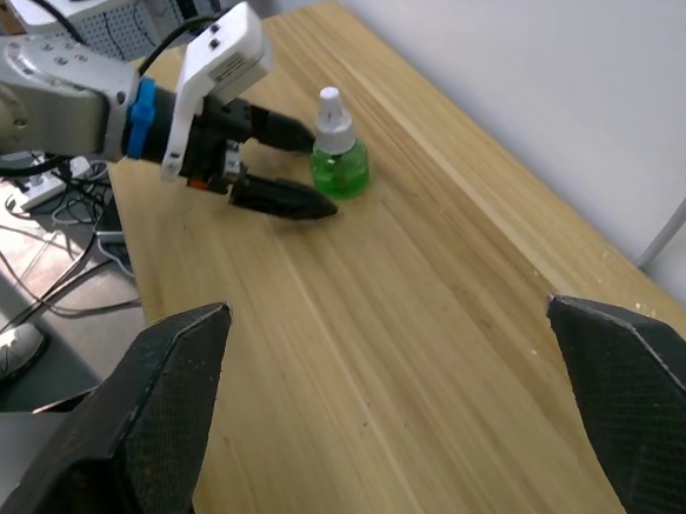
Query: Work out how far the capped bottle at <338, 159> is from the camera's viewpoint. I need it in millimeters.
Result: roughly 330 mm
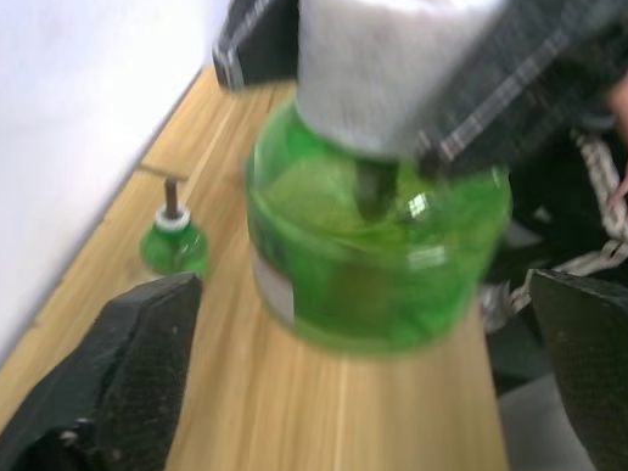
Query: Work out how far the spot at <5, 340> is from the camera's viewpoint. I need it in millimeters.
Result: roughly 285 mm
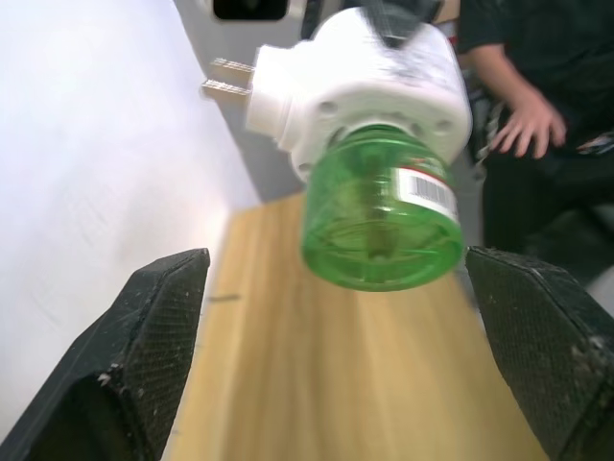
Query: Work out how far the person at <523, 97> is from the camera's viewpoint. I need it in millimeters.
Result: roughly 876 mm
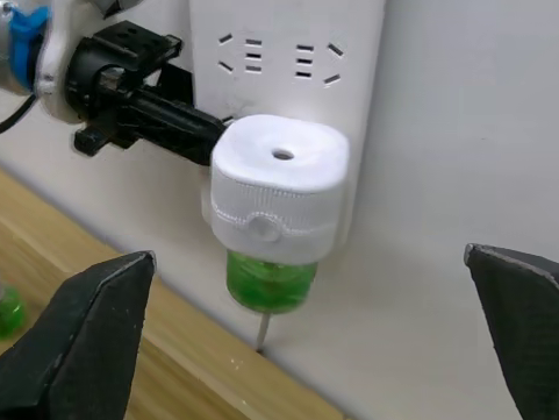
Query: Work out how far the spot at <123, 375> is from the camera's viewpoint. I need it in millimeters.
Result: roughly 81 mm
